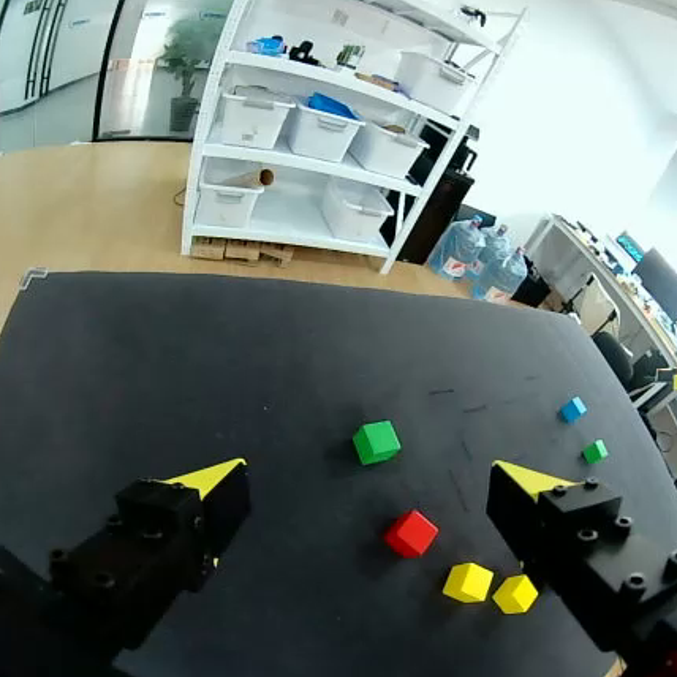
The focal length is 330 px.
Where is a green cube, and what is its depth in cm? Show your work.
Position in the image: (375, 440)
Endpoints: (356, 449), (396, 435)
Span in pixels = √((396 − 356)² + (449 − 435)²) = 42 px
True span ≈ 4.0 cm
Depth = focal length × true span / span in pixels = 330 × 4.0 / 42 = 31.4 cm
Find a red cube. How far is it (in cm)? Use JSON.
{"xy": [410, 535], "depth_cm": 24.2}
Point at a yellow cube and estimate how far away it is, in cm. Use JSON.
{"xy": [467, 586], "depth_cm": 22.2}
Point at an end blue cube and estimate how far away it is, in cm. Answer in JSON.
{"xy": [571, 412], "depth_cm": 47.6}
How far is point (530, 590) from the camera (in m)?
0.231
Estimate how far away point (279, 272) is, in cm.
158.7
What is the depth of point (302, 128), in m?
1.143
